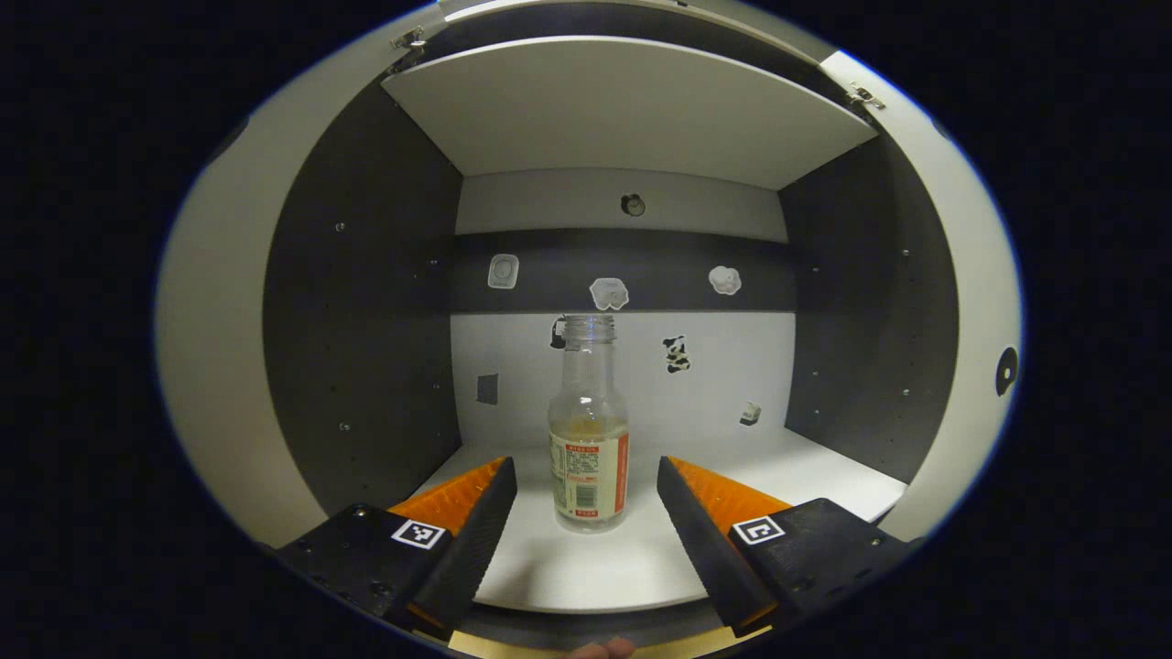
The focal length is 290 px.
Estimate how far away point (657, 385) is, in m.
0.351
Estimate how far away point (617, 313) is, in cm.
34.4
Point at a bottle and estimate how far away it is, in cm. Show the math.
Position in the image: (588, 426)
Edges: (549, 425), (627, 421)
Apparent size = √((627 − 549)² + (425 − 421)²) = 78 px
Actual size ≈ 5.5 cm
Depth = focal length × actual size / apparent size = 290 × 5.5 / 78 = 20.4 cm
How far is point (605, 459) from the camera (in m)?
0.185
